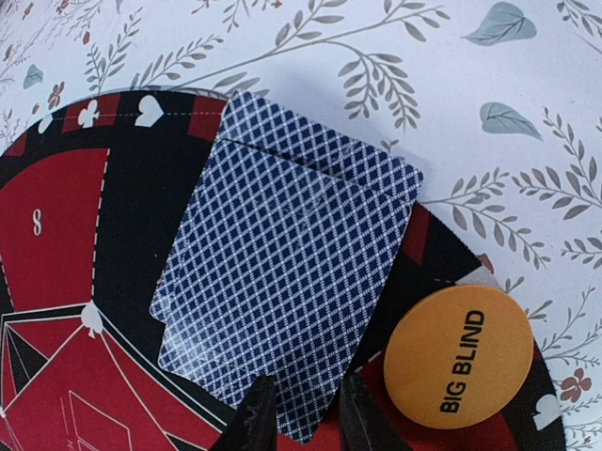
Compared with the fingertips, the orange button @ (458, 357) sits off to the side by 2 inches to the right.
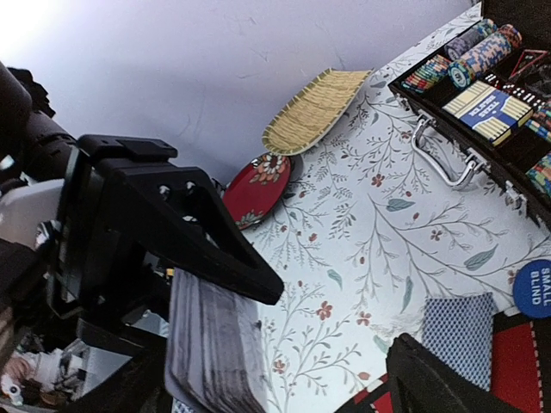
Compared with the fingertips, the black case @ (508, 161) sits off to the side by 8 inches to the right.
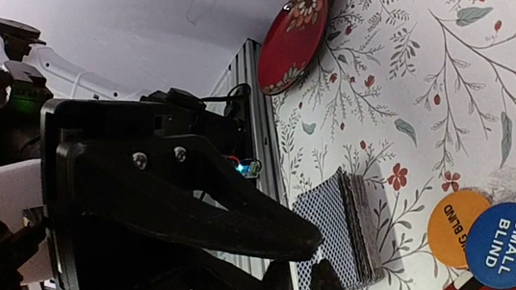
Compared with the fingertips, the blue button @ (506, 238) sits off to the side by 4 inches to the right.
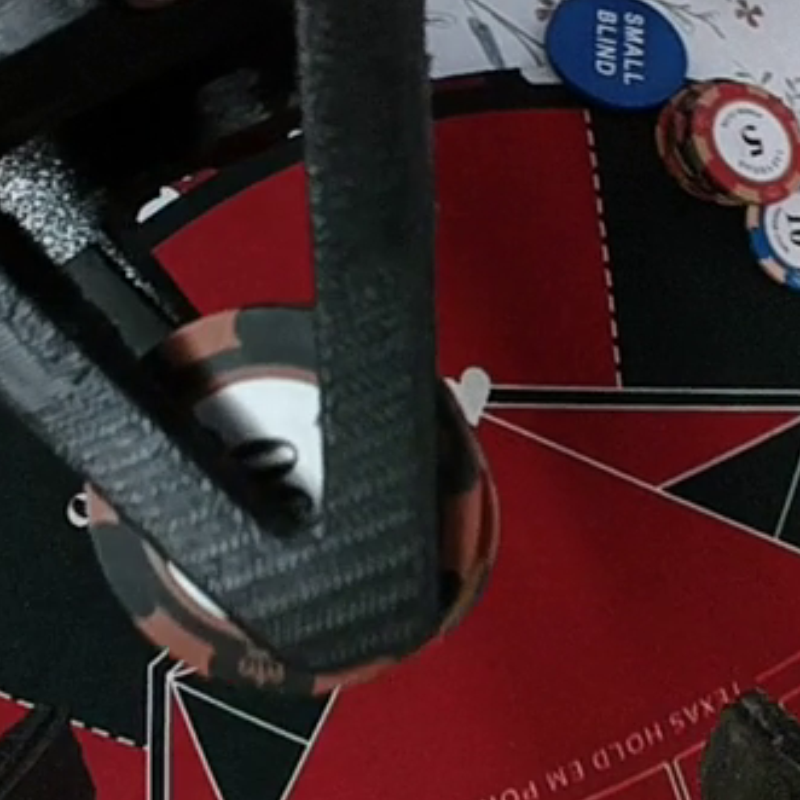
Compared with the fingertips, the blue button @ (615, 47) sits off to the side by 3 inches to the right.
